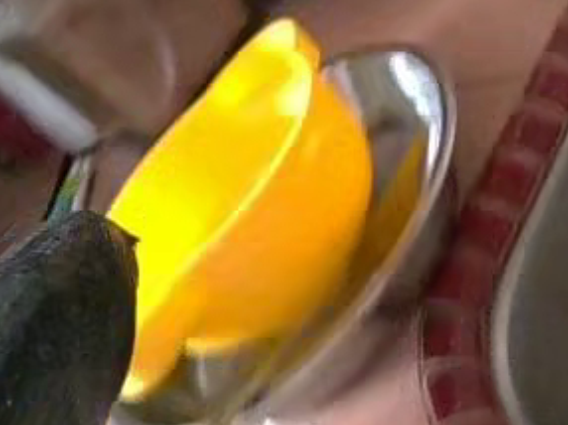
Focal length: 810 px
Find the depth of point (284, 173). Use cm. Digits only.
22.4

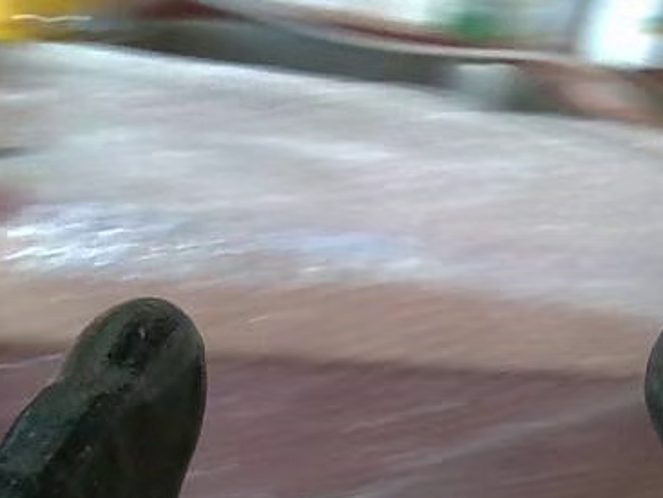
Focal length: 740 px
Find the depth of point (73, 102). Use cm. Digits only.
38.0

